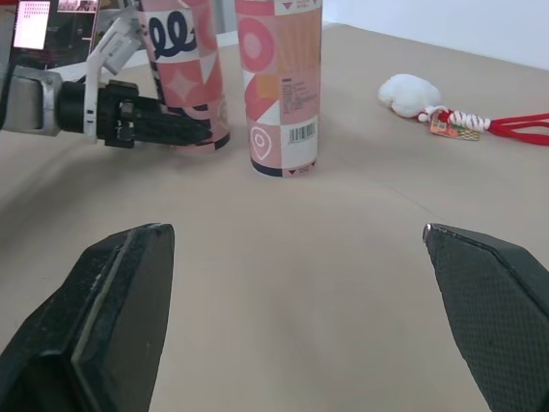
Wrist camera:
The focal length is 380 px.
From the viewpoint of this photo, the surface at x=467, y=323 is 83 millimetres away.
When the surface at x=11, y=212 and the surface at x=90, y=337 are compared by camera distance, the farther is the surface at x=11, y=212.
Seen from the camera, the surface at x=192, y=75 lies at a depth of 357 millimetres.
The Euclidean distance from the surface at x=467, y=323 to the surface at x=188, y=32 measures 334 millimetres.
Judging by eye, the surface at x=511, y=296 is 69 millimetres from the camera.
The distance between the lens and the surface at x=188, y=32 is 337 millimetres.
Measured point to point, the surface at x=160, y=94 and the surface at x=192, y=75 are 40 millimetres apart.
